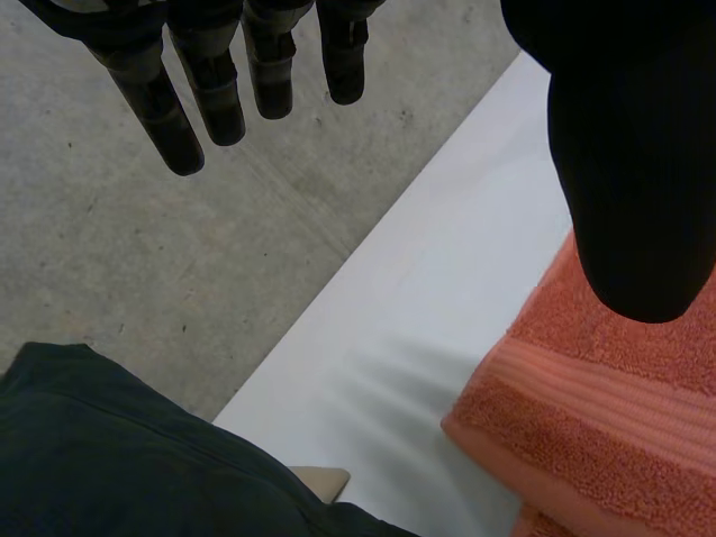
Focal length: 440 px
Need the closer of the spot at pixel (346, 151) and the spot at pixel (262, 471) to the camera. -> spot at pixel (262, 471)
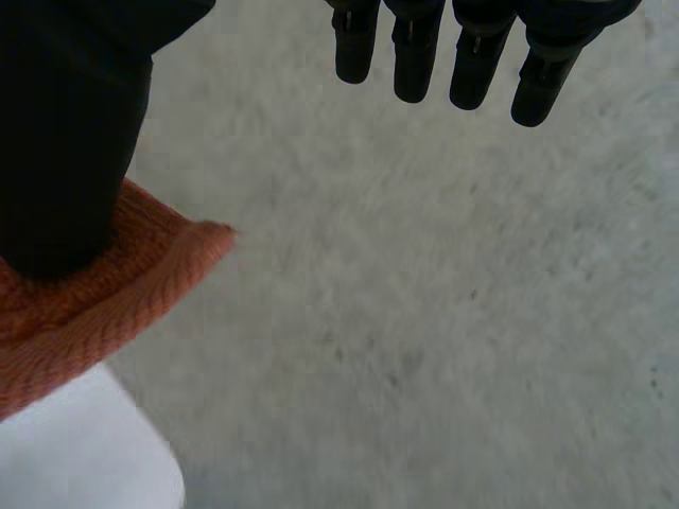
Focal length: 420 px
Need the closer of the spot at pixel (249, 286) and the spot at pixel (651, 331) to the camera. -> spot at pixel (249, 286)
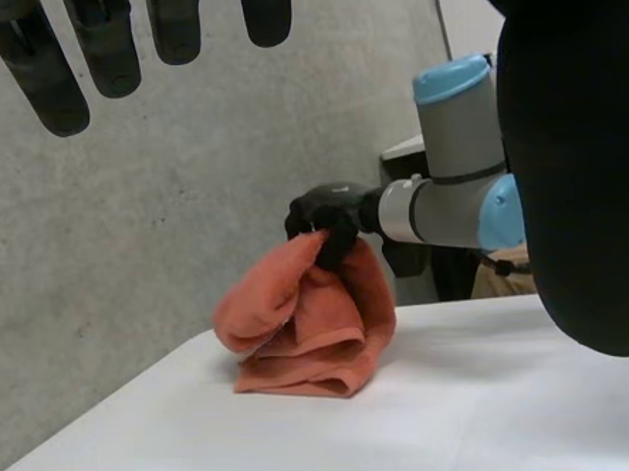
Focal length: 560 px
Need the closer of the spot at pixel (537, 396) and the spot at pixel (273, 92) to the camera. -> spot at pixel (537, 396)
